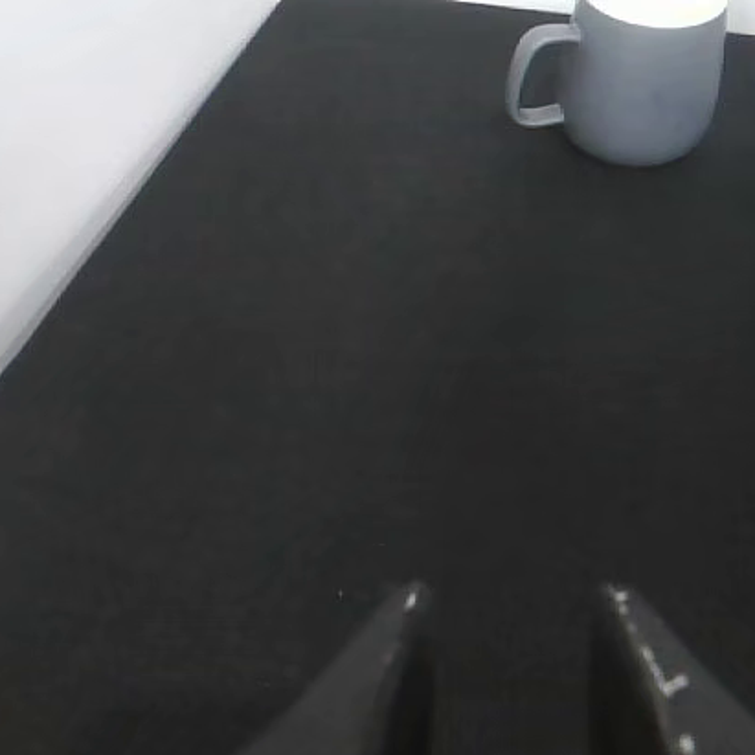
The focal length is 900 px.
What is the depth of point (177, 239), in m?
0.44
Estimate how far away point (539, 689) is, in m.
0.30
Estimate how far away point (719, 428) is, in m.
0.38
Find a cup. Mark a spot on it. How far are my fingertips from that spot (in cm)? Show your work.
Where the fingertips would meet: at (511, 677), depth ≈ 12.0 cm
Cup: at (640, 74), depth ≈ 46.5 cm
Forward = object depth - fingertip depth = 46.5 - 12.0 = 34.5 cm
Right of the fingertips ≈ 7.4 cm
Down from the fingertips ≈ -20.7 cm
Total distance = √(forward² + right² + down²) = √(34.5² + 7.4² + (-20.7)²) = 40.9 cm
